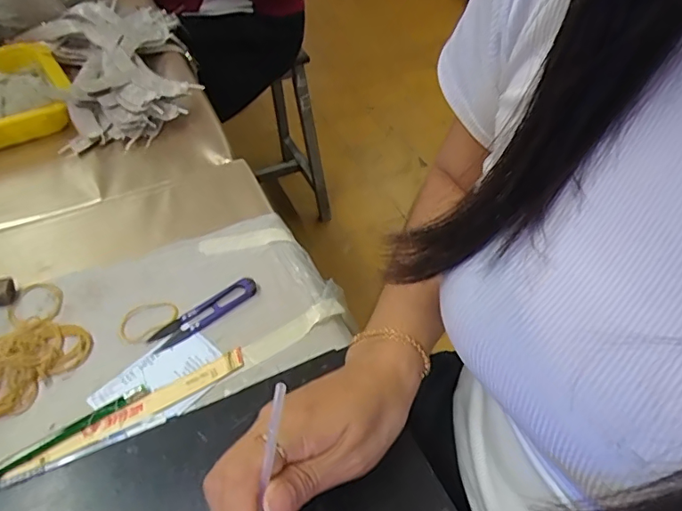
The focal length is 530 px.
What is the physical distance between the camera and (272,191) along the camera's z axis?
1539 millimetres

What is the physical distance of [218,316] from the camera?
456 millimetres

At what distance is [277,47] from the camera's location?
1.10m

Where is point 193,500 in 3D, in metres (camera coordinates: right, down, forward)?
(-0.087, 0.145, 0.311)

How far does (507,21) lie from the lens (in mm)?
248

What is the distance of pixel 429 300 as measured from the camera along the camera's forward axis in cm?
33.7

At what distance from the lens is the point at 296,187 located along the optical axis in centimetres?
160.4

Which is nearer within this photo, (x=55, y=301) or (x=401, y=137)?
(x=55, y=301)

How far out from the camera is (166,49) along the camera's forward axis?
0.79 metres

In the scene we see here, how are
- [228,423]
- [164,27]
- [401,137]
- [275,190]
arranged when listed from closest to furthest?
[228,423], [164,27], [275,190], [401,137]

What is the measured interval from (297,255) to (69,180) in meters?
0.29

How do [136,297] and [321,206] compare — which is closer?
[136,297]

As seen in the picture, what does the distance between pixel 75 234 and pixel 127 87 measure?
0.682ft

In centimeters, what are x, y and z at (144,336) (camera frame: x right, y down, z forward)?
(-16.5, 6.8, 44.2)

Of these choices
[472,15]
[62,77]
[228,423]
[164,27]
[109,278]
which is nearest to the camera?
[472,15]

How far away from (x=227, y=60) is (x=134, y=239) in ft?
1.88

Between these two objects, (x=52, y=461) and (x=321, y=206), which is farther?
(x=321, y=206)

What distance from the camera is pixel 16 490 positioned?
0.31 m

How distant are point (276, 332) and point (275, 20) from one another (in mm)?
849

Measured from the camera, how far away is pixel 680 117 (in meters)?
0.18

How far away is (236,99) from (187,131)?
0.41m

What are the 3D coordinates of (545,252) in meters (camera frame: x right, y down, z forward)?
(0.086, -0.001, 0.223)

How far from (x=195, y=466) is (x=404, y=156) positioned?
5.372ft
